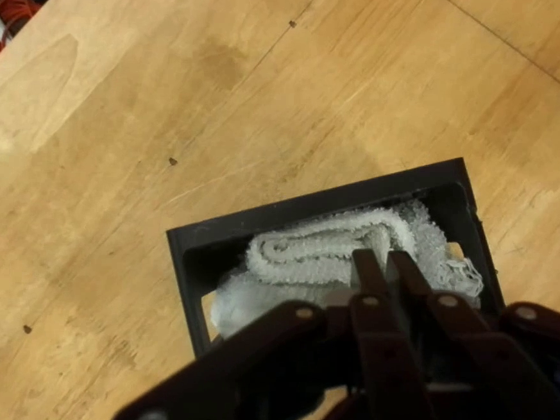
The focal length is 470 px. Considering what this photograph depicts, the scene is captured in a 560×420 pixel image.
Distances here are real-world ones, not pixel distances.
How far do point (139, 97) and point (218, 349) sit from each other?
0.284 meters

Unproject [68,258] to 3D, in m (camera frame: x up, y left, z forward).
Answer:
(-0.034, 0.150, 0.340)

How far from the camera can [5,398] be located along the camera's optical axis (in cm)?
33.2

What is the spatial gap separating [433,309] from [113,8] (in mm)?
337

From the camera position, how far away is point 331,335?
0.395 feet

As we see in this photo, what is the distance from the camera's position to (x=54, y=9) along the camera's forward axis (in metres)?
0.359

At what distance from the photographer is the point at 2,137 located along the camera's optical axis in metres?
0.350

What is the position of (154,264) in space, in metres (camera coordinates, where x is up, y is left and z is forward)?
(-0.039, 0.089, 0.339)

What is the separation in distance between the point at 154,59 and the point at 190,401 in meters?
0.312

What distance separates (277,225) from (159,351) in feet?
0.590

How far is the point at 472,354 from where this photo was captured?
3.76 inches

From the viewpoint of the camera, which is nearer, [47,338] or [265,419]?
[265,419]

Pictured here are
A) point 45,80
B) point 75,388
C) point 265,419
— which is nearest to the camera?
point 265,419

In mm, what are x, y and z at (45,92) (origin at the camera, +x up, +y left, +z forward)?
(86, 171, 353)

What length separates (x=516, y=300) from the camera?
0.330 meters

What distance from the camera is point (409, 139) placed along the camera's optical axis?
1.125ft

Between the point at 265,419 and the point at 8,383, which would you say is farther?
the point at 8,383

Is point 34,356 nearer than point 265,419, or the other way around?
point 265,419

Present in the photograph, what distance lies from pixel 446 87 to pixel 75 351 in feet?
1.074

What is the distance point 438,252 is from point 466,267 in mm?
14

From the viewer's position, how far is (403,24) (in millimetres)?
351

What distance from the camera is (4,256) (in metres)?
0.342

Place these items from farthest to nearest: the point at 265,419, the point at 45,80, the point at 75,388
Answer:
the point at 45,80, the point at 75,388, the point at 265,419
